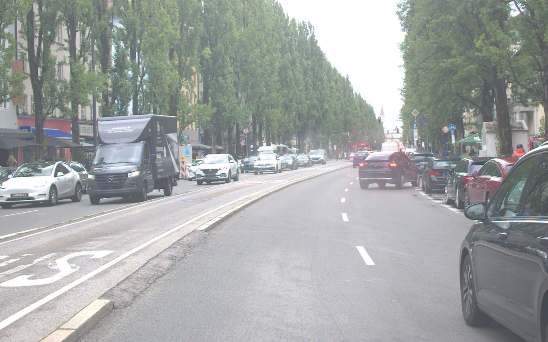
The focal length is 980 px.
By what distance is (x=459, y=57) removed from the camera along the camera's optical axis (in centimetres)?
5760

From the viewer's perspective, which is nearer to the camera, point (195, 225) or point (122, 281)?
point (122, 281)

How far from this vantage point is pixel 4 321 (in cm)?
860

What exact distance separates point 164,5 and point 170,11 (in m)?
1.23

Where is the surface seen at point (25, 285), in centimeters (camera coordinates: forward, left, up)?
(1121, 282, -135)

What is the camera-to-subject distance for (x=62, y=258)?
1434 centimetres

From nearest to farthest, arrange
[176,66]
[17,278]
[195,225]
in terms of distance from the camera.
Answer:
1. [17,278]
2. [195,225]
3. [176,66]

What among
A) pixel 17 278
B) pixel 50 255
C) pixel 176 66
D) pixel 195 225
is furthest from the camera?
pixel 176 66

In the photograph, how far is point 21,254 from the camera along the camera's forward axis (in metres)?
15.5

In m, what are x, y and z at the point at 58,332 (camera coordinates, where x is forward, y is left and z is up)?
(7.94, 1.73, -1.33)

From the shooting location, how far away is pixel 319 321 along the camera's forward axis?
902 cm

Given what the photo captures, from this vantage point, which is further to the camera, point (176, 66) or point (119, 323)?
point (176, 66)

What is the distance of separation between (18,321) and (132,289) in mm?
2192

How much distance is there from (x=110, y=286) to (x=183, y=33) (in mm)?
66774

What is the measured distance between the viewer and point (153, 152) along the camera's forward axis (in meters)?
36.2

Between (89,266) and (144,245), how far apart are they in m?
2.83

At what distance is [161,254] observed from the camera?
1415 centimetres

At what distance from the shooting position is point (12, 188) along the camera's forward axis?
1378 inches

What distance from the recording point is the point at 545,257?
6.19 metres

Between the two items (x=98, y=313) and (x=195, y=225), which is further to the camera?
(x=195, y=225)

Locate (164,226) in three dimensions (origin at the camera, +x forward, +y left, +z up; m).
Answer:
(20.43, 2.25, -1.23)

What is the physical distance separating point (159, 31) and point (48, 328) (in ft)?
239

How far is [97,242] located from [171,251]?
282 centimetres
